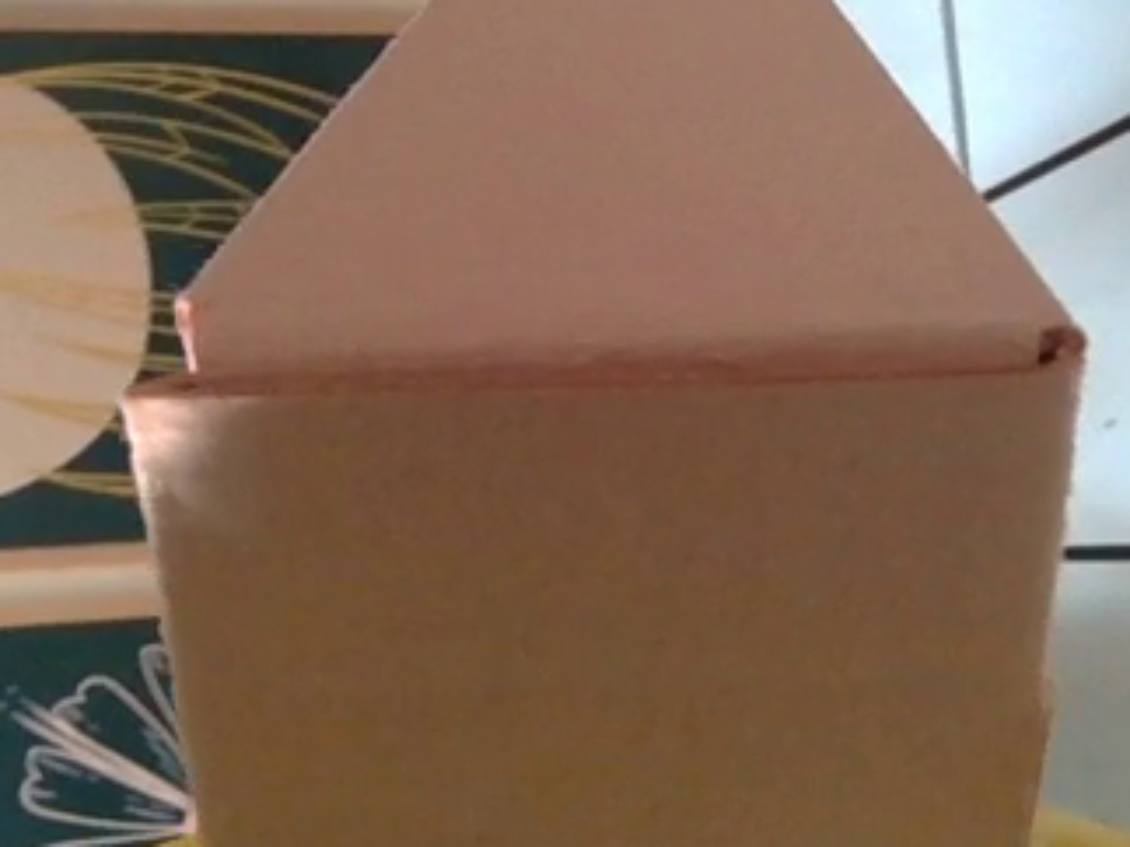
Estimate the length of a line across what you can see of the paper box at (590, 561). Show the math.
Actual span ≈ 4.0 cm
Edges: (159, 561), (1054, 561)
Apparent span = 1054 - 159 = 895 px
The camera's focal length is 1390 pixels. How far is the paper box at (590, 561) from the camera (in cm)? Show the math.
Distance from the camera = focal length * actual span / apparent span = 1390 * 4.0 / 895 = 6.2 cm
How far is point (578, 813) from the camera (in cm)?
6.6
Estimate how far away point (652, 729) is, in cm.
6.5
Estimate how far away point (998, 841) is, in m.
0.067
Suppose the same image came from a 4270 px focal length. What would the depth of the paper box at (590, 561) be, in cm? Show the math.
Distance from the camera = focal length * actual span / apparent span = 4270 * 4.0 / 895 = 19.1 cm
